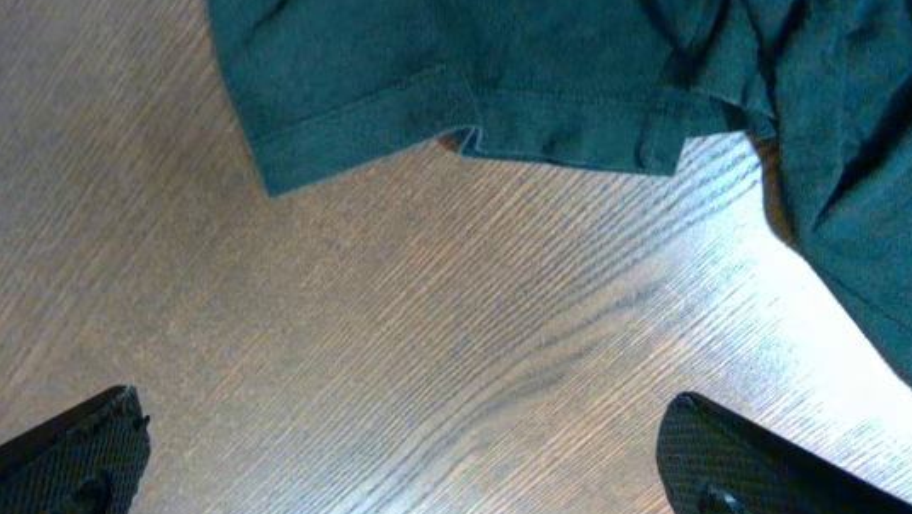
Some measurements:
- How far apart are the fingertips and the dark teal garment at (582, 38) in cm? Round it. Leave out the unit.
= 16
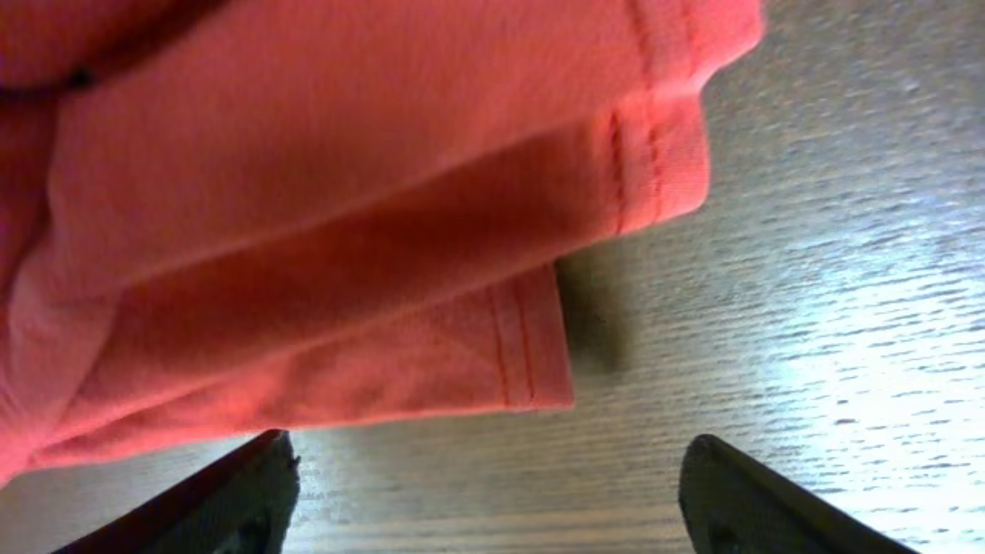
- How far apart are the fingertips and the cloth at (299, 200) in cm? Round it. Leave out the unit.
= 6
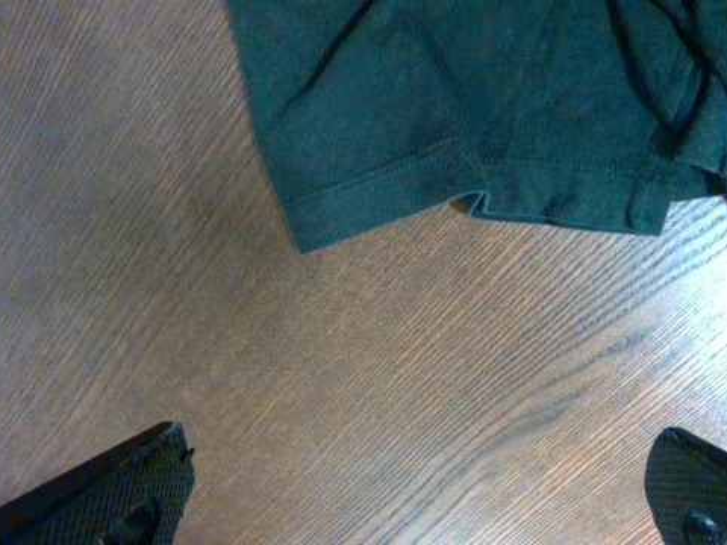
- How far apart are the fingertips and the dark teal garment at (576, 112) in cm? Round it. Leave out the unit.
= 15
